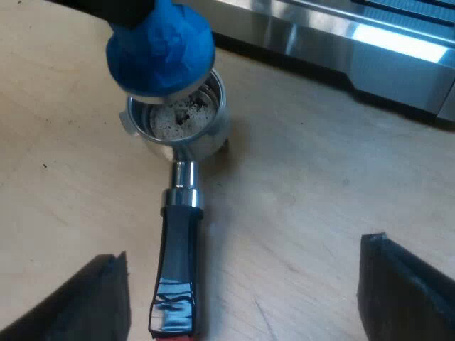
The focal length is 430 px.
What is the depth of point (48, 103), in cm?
34.8
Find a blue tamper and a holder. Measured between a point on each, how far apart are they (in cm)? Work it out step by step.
Blue tamper: at (161, 47), depth ≈ 18.3 cm
Holder: at (178, 213), depth ≈ 25.2 cm
Difference in the image plane ≈ 7.5 cm
Depth difference = 25.2 - 18.3 = 6.9 cm
Total distance = √(difference in the image plane² + depth difference²) = √(7.5² + 6.9²) = 10.2 cm
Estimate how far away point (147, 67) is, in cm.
19.1
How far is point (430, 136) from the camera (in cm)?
29.9
